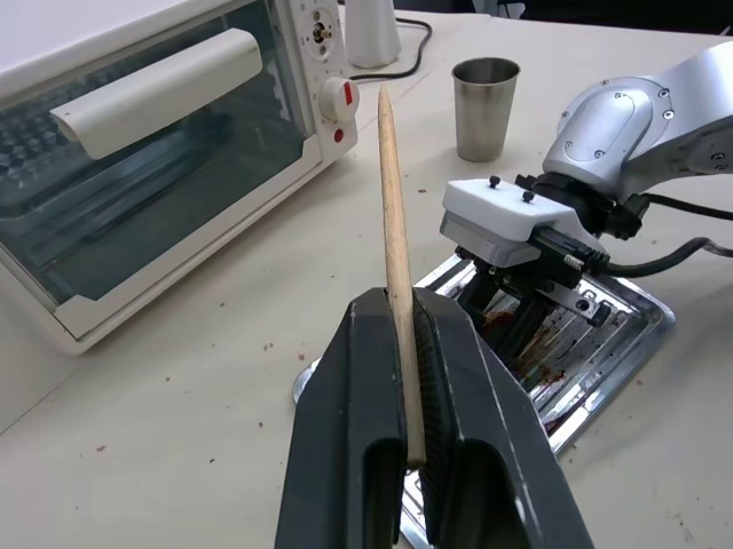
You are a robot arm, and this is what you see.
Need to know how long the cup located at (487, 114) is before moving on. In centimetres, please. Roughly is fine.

10 centimetres.

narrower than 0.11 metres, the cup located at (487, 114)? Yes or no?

Yes.

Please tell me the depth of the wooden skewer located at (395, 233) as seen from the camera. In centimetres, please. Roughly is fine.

11 centimetres.

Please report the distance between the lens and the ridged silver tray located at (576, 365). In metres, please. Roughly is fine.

0.28 metres.

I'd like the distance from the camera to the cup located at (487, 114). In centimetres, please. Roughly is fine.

42 centimetres.

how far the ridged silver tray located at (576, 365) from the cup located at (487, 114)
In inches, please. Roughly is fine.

10 inches.

